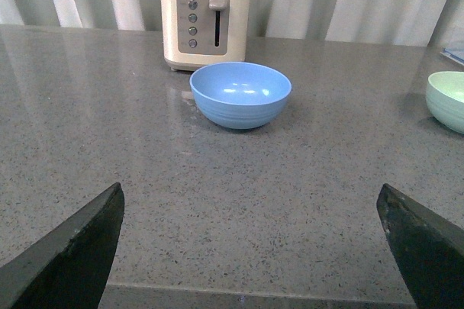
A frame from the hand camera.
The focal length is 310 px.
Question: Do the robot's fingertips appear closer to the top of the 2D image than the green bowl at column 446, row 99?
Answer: no

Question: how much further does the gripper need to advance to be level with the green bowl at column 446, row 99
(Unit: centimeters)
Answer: 28.3

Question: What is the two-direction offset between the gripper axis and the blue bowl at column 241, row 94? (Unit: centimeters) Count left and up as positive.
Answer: -2.5, -11.6

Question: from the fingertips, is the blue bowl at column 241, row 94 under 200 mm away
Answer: no

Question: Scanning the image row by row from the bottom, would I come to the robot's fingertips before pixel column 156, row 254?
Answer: no

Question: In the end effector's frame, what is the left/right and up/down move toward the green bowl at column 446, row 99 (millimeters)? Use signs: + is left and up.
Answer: -287, -92

